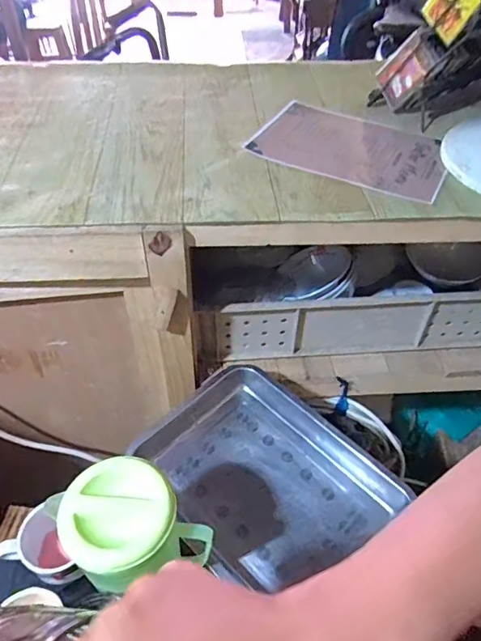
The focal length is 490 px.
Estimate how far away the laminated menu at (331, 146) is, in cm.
78.0
